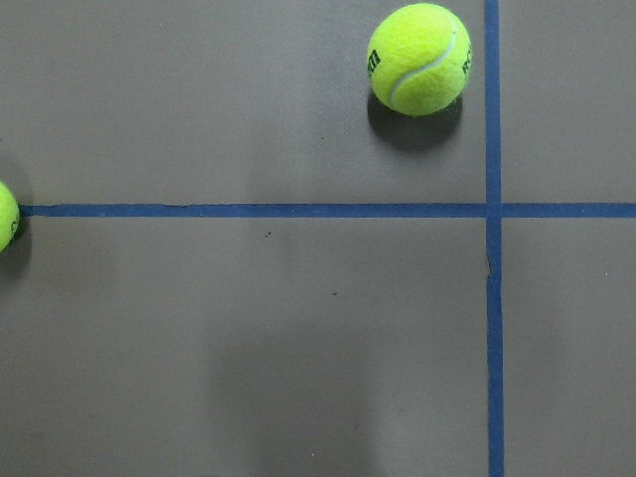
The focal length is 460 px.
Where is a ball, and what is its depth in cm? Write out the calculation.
Location: (420, 54)
Opposite edges: (368, 59), (470, 59)
Size in the image = 470 - 368 = 102 px
Actual size ≈ 6.2 cm
Distance = focal length × actual size / size in the image = 460 × 6.2 / 102 = 28.0 cm
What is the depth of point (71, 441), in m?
0.345
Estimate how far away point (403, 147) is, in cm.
33.1
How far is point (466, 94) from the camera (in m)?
0.327
